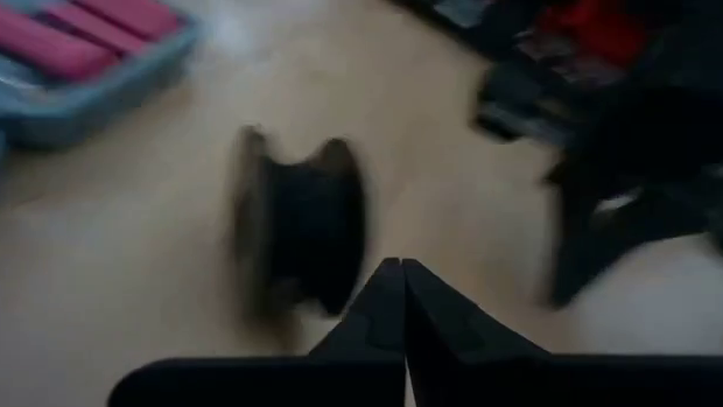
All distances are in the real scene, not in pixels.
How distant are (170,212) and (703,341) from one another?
32.4cm

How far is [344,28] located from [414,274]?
0.999ft

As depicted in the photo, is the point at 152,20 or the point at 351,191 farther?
the point at 152,20

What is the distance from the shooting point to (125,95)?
171 mm

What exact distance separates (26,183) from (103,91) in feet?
0.148

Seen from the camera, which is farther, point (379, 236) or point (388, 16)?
point (388, 16)

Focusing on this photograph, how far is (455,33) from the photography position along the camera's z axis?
443 millimetres

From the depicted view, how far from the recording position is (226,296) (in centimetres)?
14.4

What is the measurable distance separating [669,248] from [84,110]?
40.0 cm

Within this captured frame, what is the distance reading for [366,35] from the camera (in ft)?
1.140

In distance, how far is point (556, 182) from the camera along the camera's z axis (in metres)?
0.213

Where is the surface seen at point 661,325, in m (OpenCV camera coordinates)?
(0.190, 0.077, 0.232)

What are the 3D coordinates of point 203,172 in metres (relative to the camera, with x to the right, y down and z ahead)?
(-0.074, -0.015, 0.178)

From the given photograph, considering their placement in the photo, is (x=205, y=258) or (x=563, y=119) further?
(x=563, y=119)

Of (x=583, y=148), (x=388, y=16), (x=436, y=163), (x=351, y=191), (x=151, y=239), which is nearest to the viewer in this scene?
(x=351, y=191)

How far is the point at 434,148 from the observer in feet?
0.874

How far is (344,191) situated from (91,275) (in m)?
0.093

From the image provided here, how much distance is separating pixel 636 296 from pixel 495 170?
12.4 cm

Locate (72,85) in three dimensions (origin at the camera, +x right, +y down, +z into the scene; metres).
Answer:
(-0.117, -0.048, 0.155)

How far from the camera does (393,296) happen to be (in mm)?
78

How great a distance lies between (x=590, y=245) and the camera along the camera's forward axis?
0.600ft

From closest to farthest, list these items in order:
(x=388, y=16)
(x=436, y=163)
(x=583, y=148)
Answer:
1. (x=583, y=148)
2. (x=436, y=163)
3. (x=388, y=16)

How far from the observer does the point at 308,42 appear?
298mm
